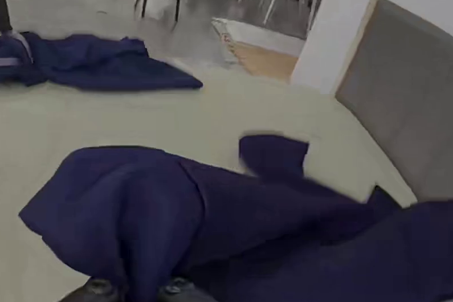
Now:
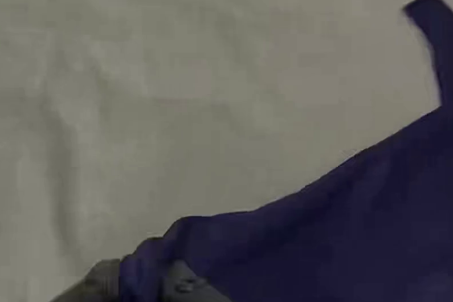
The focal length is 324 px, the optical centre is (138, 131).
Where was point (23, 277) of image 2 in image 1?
out of view
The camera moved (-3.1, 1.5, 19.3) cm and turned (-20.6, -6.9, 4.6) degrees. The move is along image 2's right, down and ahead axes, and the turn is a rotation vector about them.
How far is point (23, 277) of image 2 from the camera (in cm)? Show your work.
In image 1: out of view, so can't triangulate
Estimated depth ≈ 16.1 cm
